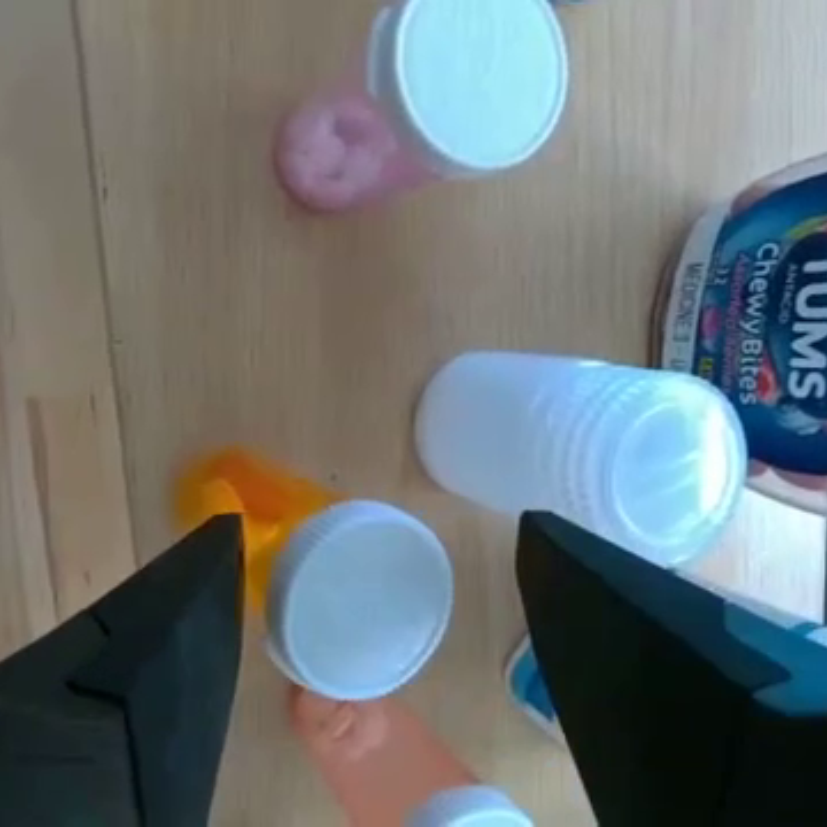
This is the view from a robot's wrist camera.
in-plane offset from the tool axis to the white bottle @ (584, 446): 3 centimeters right, 1 centimeter up
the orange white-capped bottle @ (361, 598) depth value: 10 centimeters
